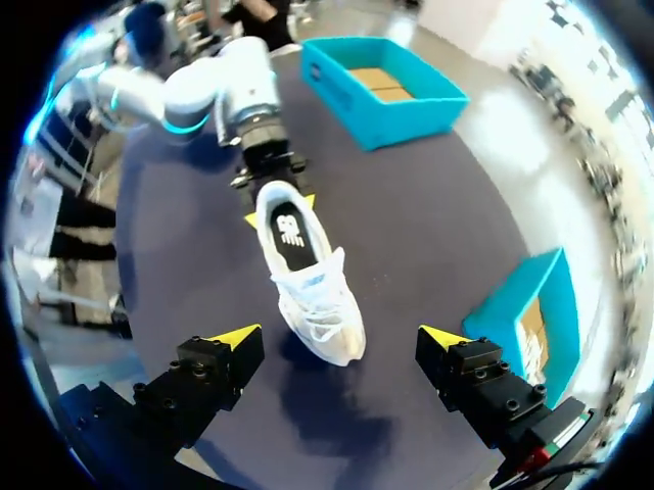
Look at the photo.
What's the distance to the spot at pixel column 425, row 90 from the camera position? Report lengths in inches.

It's about 18.3 inches away.

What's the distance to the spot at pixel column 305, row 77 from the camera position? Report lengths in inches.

It's about 18.6 inches away.

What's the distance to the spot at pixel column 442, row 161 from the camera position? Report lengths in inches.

It's about 18.3 inches away.

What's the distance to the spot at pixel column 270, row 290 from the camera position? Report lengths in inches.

It's about 13.5 inches away.

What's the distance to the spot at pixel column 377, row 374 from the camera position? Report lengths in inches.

It's about 13.0 inches away.

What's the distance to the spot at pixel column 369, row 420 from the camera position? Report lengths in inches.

It's about 12.0 inches away.

